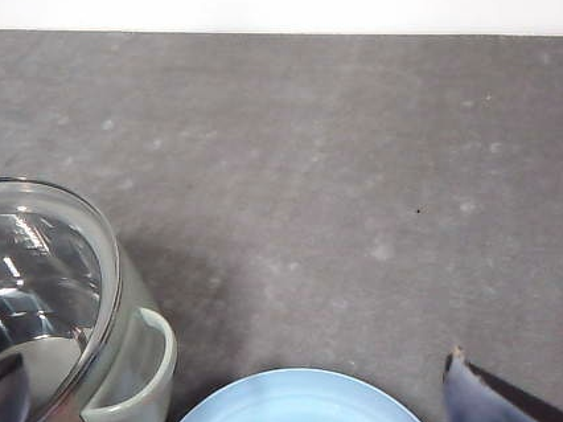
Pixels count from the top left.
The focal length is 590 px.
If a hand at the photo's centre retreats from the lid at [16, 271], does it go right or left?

right

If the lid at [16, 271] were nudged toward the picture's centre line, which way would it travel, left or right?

right

